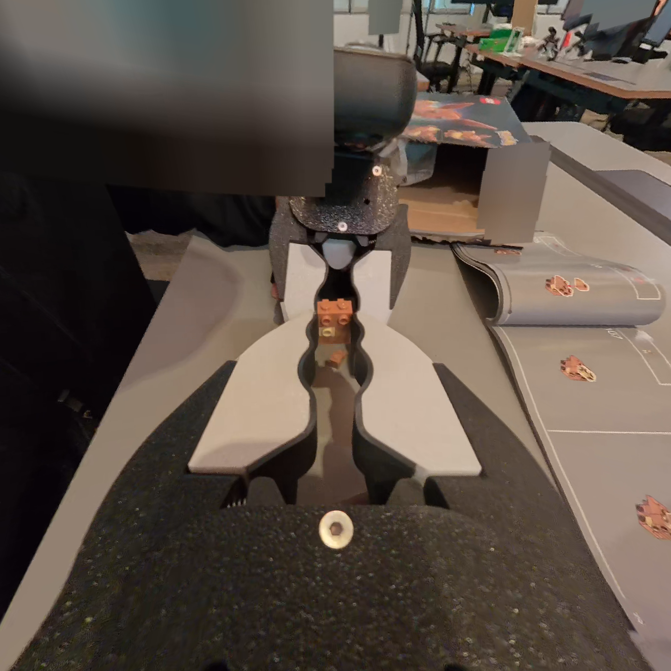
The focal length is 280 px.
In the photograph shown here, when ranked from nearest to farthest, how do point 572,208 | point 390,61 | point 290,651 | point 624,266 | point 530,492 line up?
point 290,651 → point 530,492 → point 390,61 → point 624,266 → point 572,208

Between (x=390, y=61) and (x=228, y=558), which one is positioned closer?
(x=228, y=558)

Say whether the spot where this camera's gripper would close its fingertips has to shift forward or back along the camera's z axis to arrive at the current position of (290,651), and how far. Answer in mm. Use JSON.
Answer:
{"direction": "back", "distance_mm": 106}

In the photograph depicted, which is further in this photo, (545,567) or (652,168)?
(652,168)

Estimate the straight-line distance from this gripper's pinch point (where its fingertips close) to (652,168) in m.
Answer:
0.68

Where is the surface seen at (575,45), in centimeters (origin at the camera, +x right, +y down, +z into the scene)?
(187.8, -226.3, 220.0)

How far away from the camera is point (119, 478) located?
0.198 ft

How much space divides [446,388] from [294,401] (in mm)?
46

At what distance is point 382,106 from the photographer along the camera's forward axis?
0.11 m

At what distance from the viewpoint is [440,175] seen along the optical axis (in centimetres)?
45.1

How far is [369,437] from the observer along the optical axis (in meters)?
0.07

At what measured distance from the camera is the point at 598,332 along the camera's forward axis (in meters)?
0.24

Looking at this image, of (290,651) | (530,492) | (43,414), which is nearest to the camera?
(290,651)

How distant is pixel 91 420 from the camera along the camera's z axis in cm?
21.2

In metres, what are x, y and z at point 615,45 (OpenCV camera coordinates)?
(2.164, -2.240, 2.173)

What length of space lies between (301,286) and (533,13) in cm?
364.0

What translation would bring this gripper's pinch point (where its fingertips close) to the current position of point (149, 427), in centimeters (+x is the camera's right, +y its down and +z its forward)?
(-12.7, 7.2, 4.8)

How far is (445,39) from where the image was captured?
3.24 meters

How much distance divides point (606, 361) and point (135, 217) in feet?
1.58

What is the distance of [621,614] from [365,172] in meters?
0.27

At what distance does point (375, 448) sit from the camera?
0.225 feet

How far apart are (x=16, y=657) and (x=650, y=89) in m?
2.78

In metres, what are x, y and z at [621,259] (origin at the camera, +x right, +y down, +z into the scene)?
(0.318, -0.085, 0.313)

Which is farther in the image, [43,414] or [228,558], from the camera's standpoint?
[43,414]

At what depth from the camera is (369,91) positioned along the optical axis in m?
0.10

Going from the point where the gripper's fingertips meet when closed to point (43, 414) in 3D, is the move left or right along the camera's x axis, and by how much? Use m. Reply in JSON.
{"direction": "left", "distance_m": 0.186}
